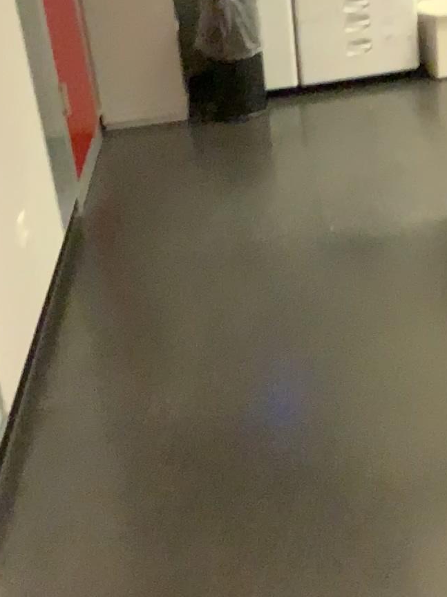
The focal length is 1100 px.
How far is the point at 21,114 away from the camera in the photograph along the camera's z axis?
11.3ft

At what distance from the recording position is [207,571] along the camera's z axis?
2206 millimetres

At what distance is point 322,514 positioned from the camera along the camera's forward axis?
2.33 metres

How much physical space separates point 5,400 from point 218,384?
0.56m

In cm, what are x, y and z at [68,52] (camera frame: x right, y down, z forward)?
(-67, -105, 471)

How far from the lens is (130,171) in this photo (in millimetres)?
4663

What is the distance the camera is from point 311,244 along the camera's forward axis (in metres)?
3.72

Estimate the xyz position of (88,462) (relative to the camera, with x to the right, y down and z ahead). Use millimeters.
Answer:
(-327, 397, 2641)

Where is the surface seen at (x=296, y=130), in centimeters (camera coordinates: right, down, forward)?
(33, -76, 498)

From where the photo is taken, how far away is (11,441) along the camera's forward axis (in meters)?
2.67

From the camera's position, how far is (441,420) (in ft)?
8.57

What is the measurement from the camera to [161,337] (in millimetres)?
3199

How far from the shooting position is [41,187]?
3652 mm
